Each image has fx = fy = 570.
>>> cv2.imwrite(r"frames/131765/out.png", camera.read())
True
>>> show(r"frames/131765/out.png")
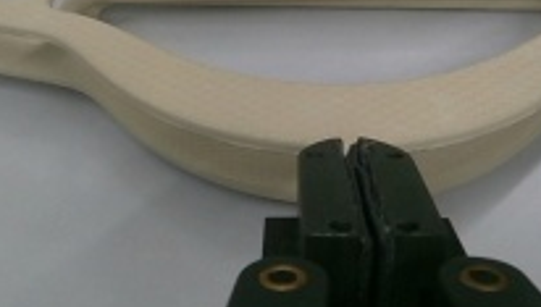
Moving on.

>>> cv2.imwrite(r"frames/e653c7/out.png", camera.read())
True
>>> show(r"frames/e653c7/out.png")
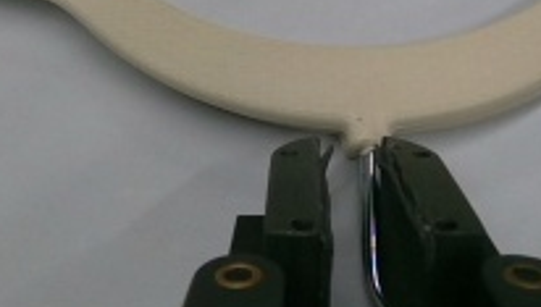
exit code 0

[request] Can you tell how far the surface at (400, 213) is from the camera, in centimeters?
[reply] About 8.0 centimetres from the camera.
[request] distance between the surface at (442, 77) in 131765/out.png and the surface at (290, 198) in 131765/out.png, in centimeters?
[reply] 4.3 centimetres or so.
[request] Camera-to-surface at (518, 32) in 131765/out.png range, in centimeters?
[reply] The depth is 16.7 centimetres.
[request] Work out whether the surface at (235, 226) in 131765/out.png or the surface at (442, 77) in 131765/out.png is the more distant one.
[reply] The surface at (235, 226) in 131765/out.png is deeper.
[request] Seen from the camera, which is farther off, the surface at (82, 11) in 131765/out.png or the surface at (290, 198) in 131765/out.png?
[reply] I'd go with the surface at (82, 11) in 131765/out.png.
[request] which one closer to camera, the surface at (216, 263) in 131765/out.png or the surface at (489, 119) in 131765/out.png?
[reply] The surface at (489, 119) in 131765/out.png, it seems.
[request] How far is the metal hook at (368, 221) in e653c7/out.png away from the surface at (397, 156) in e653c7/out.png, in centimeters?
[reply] Roughly 1.2 centimetres in a straight line.
